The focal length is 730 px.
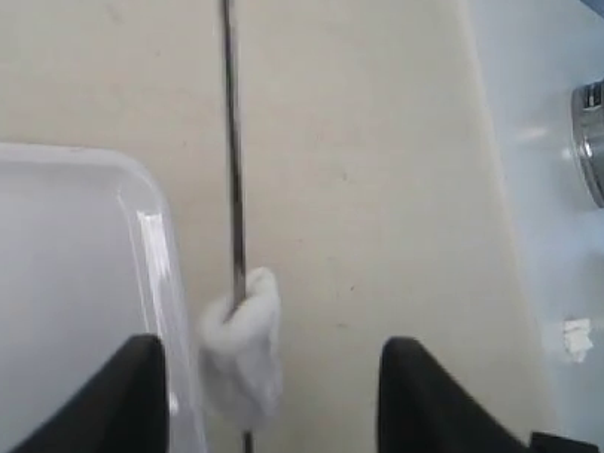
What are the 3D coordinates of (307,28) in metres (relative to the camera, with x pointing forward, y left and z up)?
(0.497, -0.004, 0.136)

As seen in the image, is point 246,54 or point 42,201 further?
point 246,54

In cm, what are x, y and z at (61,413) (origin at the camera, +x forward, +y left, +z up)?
(8.9, 2.9, -2.3)

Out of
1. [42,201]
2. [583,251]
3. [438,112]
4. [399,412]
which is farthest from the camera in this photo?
[583,251]

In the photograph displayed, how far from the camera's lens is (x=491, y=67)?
806mm

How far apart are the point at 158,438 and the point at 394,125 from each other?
0.50 m

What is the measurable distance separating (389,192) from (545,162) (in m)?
0.45

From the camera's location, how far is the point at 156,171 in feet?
1.13

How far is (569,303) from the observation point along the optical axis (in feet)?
2.97

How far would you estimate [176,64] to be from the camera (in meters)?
0.37

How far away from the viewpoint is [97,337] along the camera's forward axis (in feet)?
0.96

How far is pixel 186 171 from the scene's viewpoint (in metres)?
0.36

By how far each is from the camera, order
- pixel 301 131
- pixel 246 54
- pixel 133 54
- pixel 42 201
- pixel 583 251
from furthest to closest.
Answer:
1. pixel 583 251
2. pixel 301 131
3. pixel 246 54
4. pixel 133 54
5. pixel 42 201

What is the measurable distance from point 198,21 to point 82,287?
6.88 inches

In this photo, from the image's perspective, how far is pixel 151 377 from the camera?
10.0 centimetres

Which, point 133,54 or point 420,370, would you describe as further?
point 133,54

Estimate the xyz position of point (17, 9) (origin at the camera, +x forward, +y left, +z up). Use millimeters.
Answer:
(292, 116, 89)

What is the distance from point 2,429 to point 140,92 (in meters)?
0.17

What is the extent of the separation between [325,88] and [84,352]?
10.97 inches

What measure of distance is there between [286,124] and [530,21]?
0.67 meters

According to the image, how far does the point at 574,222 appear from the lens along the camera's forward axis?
1.01m

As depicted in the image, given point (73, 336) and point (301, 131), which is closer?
point (73, 336)

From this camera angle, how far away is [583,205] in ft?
3.55
